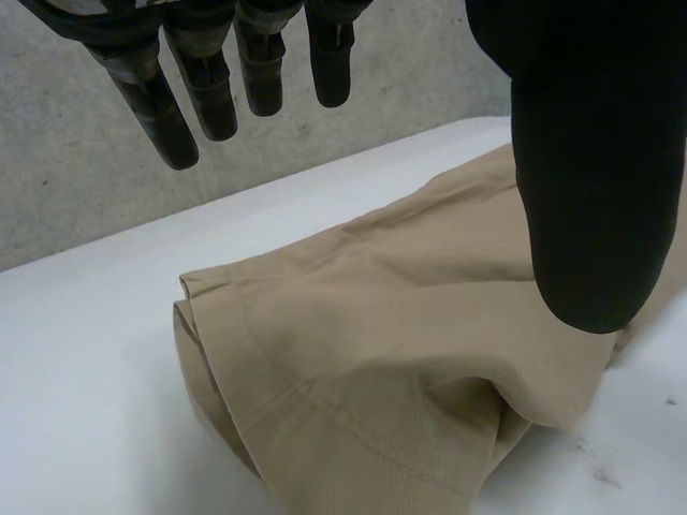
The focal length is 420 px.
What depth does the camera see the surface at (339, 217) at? 59.7 cm
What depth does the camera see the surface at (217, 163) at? 71.9 cm
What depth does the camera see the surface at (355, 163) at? 80.2 cm
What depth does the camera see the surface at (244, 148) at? 73.6 cm
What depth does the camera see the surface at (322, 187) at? 71.5 cm
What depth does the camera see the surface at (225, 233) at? 60.3 cm
